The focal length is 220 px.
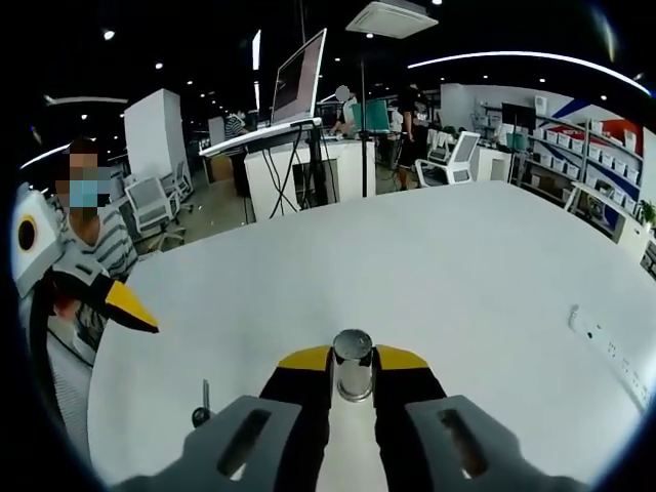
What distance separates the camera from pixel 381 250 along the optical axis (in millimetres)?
292

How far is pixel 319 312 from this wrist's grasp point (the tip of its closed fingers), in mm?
85

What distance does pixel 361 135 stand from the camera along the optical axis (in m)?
1.492

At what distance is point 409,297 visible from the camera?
0.700ft

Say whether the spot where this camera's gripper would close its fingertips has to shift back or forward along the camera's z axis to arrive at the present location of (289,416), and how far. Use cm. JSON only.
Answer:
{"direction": "back", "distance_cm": 7.2}

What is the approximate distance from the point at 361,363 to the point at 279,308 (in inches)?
5.39

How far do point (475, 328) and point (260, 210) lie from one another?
1.901 meters

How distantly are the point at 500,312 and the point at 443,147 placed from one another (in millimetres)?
3629

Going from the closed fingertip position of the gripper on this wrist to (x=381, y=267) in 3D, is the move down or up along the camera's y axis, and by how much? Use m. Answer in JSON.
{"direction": "up", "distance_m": 0.042}

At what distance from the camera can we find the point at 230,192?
3700 mm

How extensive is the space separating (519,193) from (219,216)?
311.6 centimetres

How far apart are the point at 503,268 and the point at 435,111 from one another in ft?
20.092

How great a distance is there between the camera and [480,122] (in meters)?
3.875

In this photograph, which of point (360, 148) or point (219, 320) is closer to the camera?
point (219, 320)

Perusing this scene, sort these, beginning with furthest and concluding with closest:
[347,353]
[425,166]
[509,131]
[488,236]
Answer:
[509,131]
[425,166]
[488,236]
[347,353]

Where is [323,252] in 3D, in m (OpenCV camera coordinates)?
(-0.024, 0.002, 0.296)

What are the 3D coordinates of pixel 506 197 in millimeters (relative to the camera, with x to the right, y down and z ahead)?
(497, -162, 499)

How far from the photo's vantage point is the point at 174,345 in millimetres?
161

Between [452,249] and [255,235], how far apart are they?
31.6 cm

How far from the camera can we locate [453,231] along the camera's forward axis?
32.8cm

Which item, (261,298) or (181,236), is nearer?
(261,298)

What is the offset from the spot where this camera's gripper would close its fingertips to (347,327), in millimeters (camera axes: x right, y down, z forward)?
(2, 7, 62)

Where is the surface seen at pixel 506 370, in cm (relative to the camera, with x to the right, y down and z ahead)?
(14.1, 10.2, 12.3)

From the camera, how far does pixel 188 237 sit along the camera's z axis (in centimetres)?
218.1

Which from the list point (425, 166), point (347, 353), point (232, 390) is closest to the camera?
point (347, 353)

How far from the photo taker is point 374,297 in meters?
0.218
